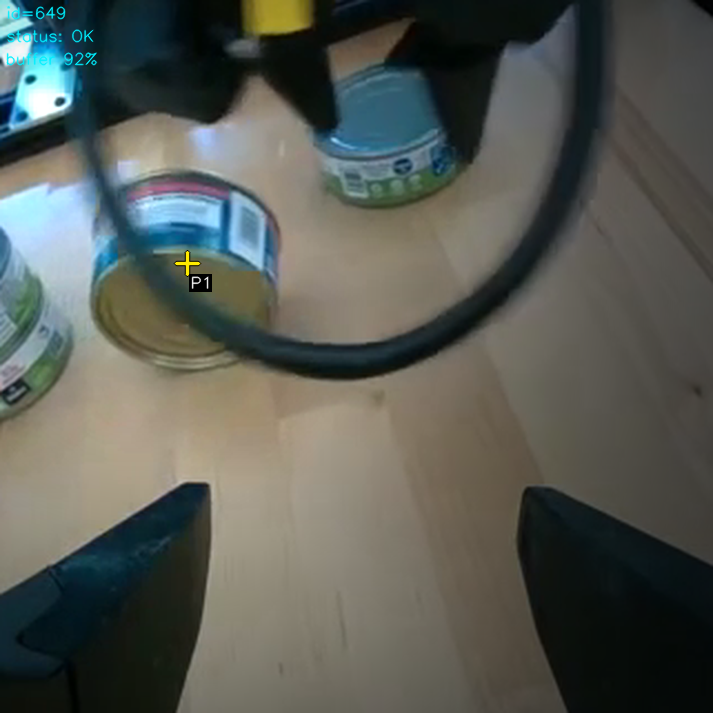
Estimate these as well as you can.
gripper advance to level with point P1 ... 0.181 meters
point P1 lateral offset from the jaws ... 0.055 meters to the left
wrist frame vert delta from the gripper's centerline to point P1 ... 0.008 meters up
